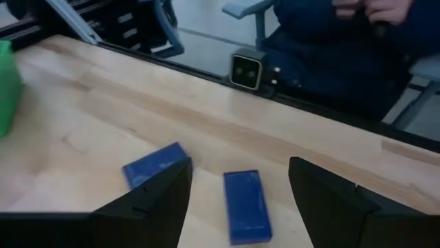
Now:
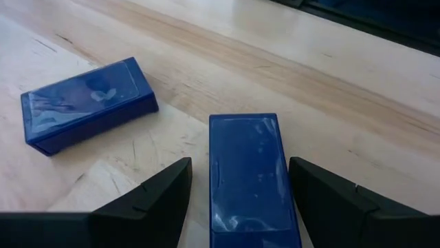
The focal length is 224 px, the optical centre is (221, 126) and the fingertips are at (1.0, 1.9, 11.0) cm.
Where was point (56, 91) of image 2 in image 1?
[141, 164]
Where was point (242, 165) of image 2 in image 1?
[242, 197]
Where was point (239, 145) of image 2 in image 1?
[239, 187]
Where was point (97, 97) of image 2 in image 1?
[162, 166]
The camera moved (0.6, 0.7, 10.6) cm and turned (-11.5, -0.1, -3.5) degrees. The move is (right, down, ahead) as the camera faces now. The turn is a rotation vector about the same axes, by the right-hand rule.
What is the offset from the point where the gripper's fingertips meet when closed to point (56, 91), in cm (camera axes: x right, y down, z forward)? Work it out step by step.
Match in image 1: (141, 164)
Lens distortion: small
Without the rotation = (141, 164) rotated by (11.5, 0.1, 3.5) degrees = (142, 114)
Shift in x = 142 − 56 = 86 px
Pixels from centre = 142 − 221 = -79 px
Depth = (focal length × move right − pixels from centre × move ahead) ÷ shift = (224 × 0.6 − (-79) × 10.6) ÷ 86 = (134.4 − (-837.4)) ÷ 86 = 971.8 ÷ 86 = 11.3 cm
Right of the camera ≈ -8.5 cm
Down from the camera ≈ -1.8 cm
From the fingertips = (right, down, depth) − fingertips = (-8.5, -1.8, 11.3) − (1.0, 1.9, 11.0) = (-9.5, -3.7, 0.3) cm
Would closing now pinch that exact spot? no
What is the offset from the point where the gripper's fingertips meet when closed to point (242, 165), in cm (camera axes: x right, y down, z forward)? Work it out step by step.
Match in image 1: (242, 197)
Lens distortion: small, but there's too little parallax to triangulate reliably
Depth ≈ 9.6 cm
Right of the camera = (x − centre x) × depth ÷ focal length = (242 − 221) × 9.6 ÷ 224 = 0.9 cm
Down from the camera = (y − centre y) × depth ÷ focal length = (165 − 126) × 9.6 ÷ 224 = 1.7 cm
From the fingertips = (right, down, depth) − fingertips = (0.9, 1.7, 9.6) − (1.0, 1.9, 11.0) = (-0.1, -0.2, -1.4) cm
Would closing now pinch that exact spot? yes
